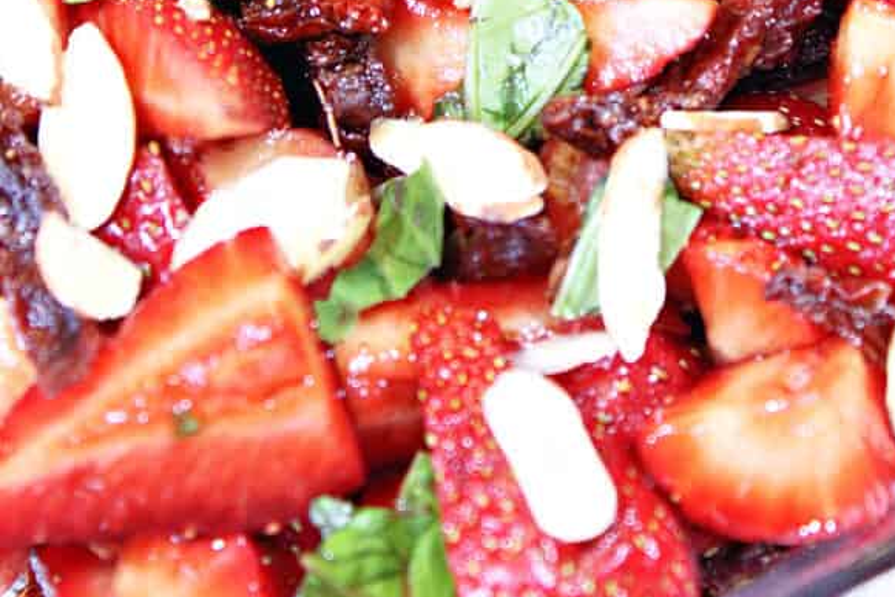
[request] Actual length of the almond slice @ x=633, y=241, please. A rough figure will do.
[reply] The span of the almond slice @ x=633, y=241 along its longest direction is 20 mm.
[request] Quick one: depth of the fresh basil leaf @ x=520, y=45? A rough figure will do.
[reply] From the viewpoint of this photo, the fresh basil leaf @ x=520, y=45 is 219 mm away.
